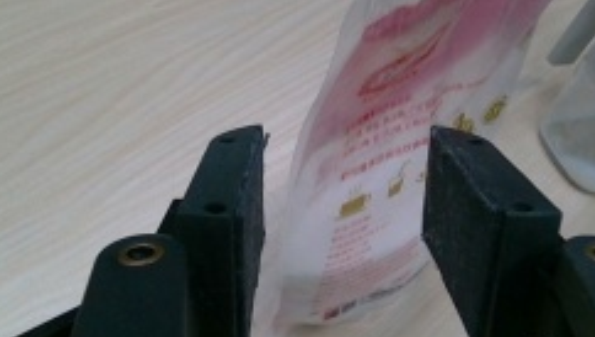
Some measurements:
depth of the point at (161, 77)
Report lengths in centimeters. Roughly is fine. 37
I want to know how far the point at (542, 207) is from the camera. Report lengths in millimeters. 78
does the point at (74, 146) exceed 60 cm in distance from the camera no
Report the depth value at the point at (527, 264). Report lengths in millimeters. 78
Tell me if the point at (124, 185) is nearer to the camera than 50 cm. yes
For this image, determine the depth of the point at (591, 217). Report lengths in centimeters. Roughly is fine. 34
